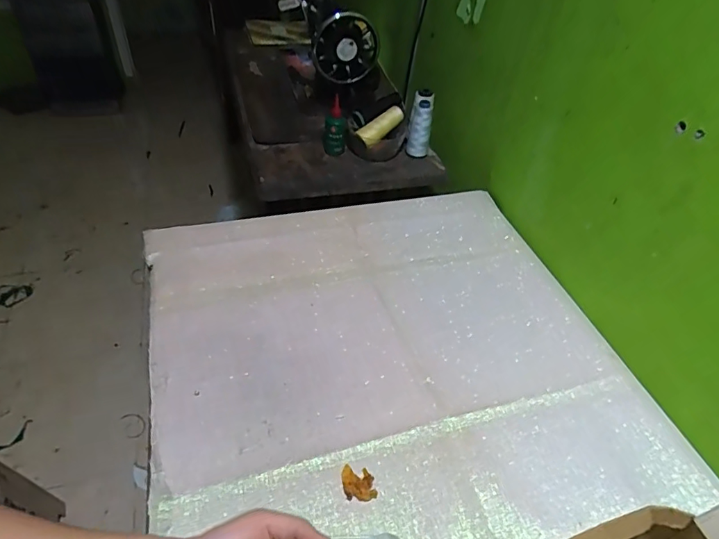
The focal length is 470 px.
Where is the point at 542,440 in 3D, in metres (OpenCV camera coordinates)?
(0.214, 0.200, 0.555)

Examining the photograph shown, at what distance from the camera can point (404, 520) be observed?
0.48 metres

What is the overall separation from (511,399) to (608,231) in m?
0.26

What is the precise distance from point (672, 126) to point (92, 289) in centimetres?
166.3

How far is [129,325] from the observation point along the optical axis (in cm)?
146.7

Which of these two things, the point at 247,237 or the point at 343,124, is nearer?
the point at 247,237

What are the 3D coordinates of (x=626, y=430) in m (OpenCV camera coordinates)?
(0.317, 0.191, 0.564)

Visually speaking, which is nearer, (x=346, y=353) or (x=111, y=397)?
(x=346, y=353)

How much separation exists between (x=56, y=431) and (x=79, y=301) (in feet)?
1.57

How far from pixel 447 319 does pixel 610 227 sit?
9.75 inches

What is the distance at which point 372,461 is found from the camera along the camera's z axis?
523 millimetres

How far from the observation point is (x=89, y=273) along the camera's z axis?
1612 mm

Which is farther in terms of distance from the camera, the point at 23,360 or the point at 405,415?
the point at 23,360

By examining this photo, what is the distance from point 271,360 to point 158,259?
26.0 centimetres

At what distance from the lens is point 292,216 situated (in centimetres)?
81.3

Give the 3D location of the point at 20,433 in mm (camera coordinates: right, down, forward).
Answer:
(-882, 427, 1236)

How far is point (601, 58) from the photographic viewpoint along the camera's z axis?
23.34 inches

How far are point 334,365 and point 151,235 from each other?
0.37 metres

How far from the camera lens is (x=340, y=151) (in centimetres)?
97.0

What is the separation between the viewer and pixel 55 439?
121.2cm

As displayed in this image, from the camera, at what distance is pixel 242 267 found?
2.334 feet

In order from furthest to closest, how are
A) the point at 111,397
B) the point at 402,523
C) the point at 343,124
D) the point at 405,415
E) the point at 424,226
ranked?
the point at 111,397
the point at 343,124
the point at 424,226
the point at 405,415
the point at 402,523

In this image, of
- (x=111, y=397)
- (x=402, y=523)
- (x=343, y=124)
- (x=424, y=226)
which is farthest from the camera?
(x=111, y=397)
